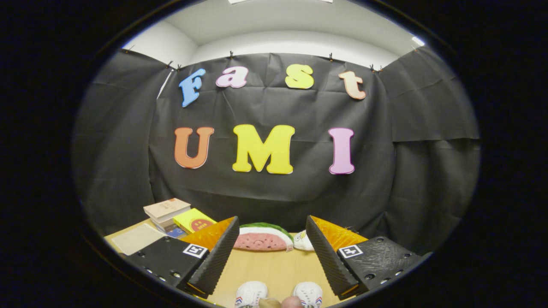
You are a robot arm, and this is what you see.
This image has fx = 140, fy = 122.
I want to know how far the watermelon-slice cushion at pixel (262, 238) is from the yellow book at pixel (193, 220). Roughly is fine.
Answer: 36 centimeters.
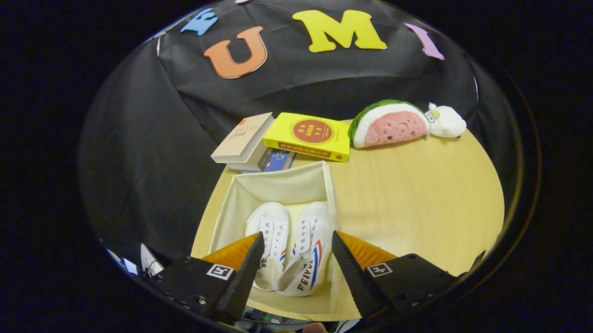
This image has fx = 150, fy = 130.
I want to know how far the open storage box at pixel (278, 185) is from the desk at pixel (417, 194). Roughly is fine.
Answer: 35 centimeters.
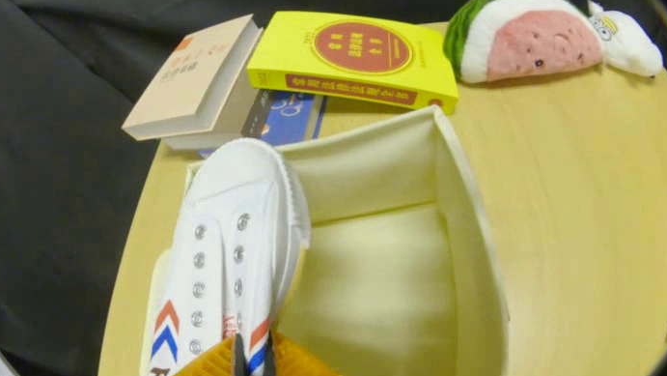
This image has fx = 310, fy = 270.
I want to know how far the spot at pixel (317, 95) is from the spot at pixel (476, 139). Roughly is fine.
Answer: 23 centimeters.
